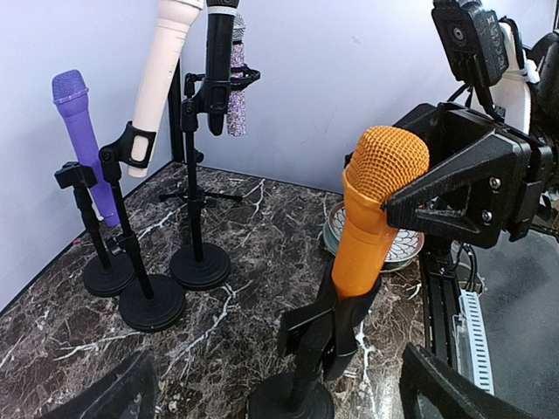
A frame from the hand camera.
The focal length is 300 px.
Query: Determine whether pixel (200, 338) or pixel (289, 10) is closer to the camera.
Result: Pixel (200, 338)
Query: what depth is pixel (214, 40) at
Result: Approx. 0.329m
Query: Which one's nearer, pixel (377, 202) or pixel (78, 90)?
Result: Pixel (377, 202)
